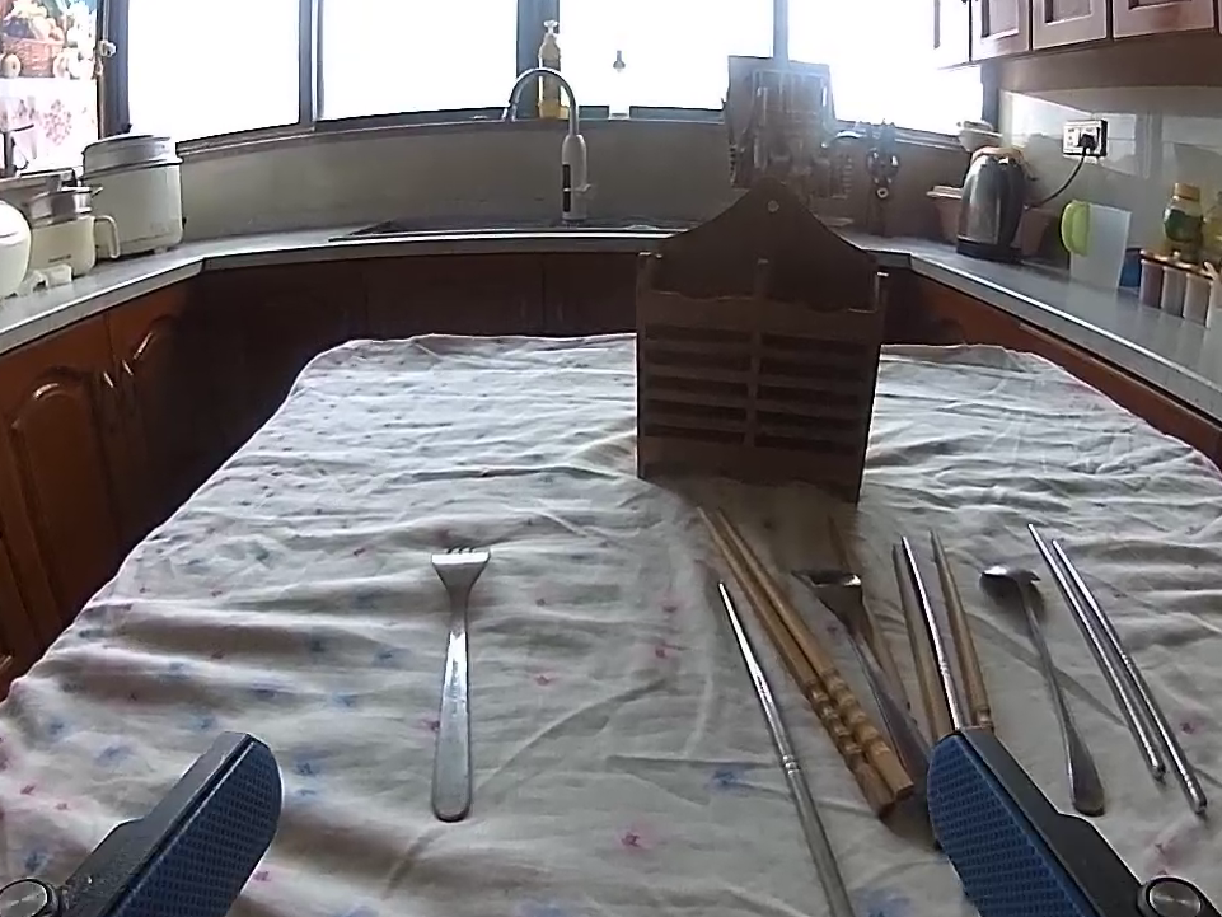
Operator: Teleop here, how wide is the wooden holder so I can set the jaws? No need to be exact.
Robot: It measures about 14 cm.
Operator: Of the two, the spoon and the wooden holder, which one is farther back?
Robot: It would be the wooden holder.
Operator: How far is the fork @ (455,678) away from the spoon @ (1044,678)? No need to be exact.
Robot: About 25 cm.
